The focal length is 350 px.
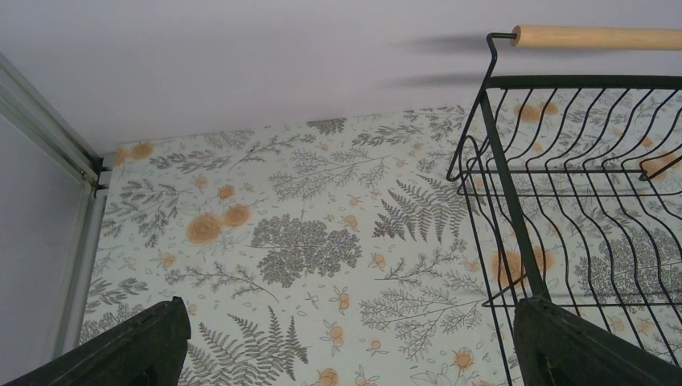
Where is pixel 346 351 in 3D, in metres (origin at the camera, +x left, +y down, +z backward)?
(-0.004, 0.162, -0.352)

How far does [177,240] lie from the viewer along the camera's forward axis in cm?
40.9

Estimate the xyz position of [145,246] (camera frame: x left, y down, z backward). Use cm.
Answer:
(22.9, 6.4, -40.3)

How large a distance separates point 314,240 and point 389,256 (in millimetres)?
90

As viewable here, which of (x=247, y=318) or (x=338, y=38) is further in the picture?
(x=338, y=38)

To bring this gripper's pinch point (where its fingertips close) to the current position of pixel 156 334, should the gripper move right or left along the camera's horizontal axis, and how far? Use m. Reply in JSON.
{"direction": "left", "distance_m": 0.045}

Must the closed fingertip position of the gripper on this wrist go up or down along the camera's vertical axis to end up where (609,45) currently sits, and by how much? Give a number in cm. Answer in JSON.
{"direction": "up", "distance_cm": 16.8}

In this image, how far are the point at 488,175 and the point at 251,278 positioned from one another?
33.3 cm

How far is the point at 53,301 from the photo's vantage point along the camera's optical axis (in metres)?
0.395

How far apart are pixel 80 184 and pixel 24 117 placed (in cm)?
11.8

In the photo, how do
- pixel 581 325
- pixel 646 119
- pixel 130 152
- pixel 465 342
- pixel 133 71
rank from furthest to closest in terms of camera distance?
1. pixel 646 119
2. pixel 130 152
3. pixel 133 71
4. pixel 465 342
5. pixel 581 325

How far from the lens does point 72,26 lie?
0.335m

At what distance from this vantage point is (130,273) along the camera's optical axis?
386mm

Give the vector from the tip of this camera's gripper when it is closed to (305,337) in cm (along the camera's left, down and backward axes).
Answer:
(4.0, 11.5, -26.3)

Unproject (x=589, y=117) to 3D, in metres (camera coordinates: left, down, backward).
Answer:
(-0.382, -0.116, -0.534)

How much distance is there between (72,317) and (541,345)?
0.465 meters

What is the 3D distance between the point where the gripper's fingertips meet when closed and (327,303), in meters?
0.295

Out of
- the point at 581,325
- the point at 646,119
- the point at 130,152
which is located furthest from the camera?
the point at 646,119

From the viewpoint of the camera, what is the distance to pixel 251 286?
38.4 centimetres

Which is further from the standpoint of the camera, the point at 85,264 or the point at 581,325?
the point at 85,264

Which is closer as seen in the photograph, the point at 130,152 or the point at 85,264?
the point at 85,264

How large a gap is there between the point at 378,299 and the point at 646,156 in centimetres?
44.9

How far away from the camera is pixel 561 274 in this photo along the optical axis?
0.401 metres

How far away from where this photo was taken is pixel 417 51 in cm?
43.7

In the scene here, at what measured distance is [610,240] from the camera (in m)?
0.425

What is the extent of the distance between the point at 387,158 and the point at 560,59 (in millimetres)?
284

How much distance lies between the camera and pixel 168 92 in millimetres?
425
